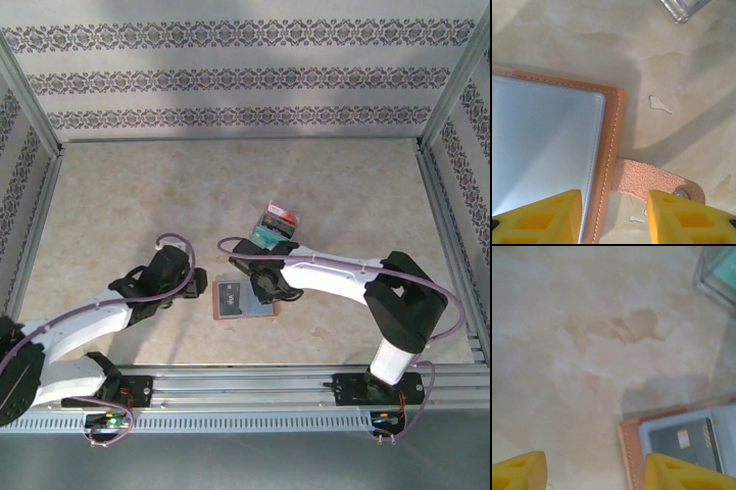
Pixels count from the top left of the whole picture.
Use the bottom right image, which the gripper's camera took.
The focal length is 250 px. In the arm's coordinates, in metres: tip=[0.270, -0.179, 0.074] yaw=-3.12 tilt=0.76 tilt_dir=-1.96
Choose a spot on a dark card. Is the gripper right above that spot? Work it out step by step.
Dark card: at (686, 442)
Where the gripper would land: (558, 452)
Offset right in the picture: about 0.087 m
Offset up in the picture: about 0.006 m
Picture right, in the arm's axes = (cos(yaw), sin(yaw)) = (cos(-3.12), sin(-3.12)) = (-1.000, -0.022)
Picture up, in the arm's axes = (-sin(yaw), cos(yaw)) = (0.022, -1.000)
Move = offset right * picture right + offset up * picture up = 0.087 * (-1.000, -0.022) + 0.006 * (0.022, -1.000) = (-0.087, -0.008) m
Target = tip + move = (0.270, -0.179) + (-0.087, -0.008) = (0.183, -0.187) m
Distance to move = sqrt((-0.087)^2 + (-0.008)^2) = 0.087 m
Lined up (within 0.02 m)? 0.087 >= 0.02, so no
